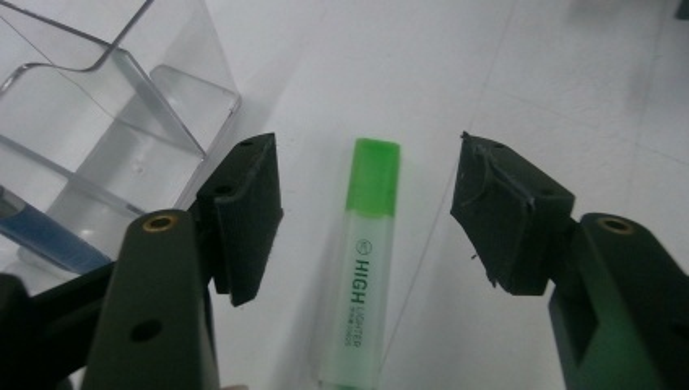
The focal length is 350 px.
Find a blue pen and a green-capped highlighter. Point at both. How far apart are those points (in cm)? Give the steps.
Blue pen: at (30, 228), depth ≈ 12.7 cm
Green-capped highlighter: at (350, 363), depth ≈ 14.4 cm
Offset across the image ≈ 13.0 cm
Depth offset = 14.4 - 12.7 = 1.7 cm
Straight-line distance = √(offset across the image² + depth offset²) = √(13.0² + 1.7²) = 13.1 cm
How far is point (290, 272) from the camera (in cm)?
17.0
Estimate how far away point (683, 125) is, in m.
0.21
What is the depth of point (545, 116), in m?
0.20
